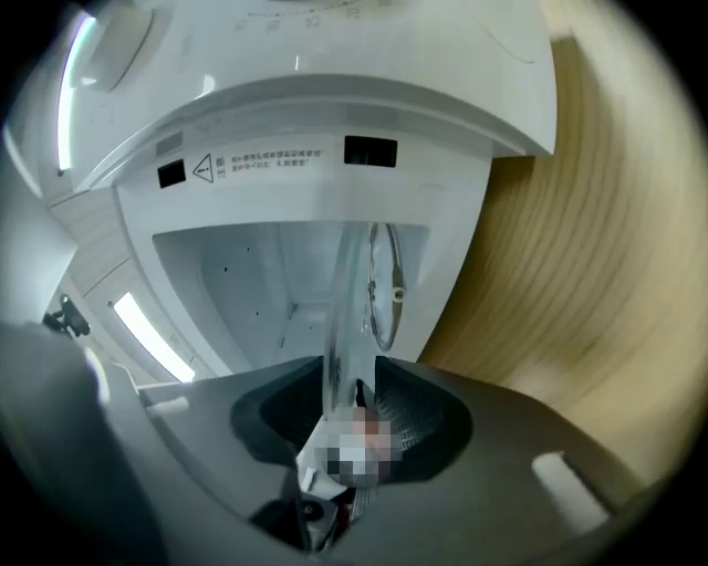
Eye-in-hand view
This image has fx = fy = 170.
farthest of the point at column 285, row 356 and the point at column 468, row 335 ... point at column 285, row 356
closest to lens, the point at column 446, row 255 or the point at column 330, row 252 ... point at column 446, row 255
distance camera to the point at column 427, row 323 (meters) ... 0.121
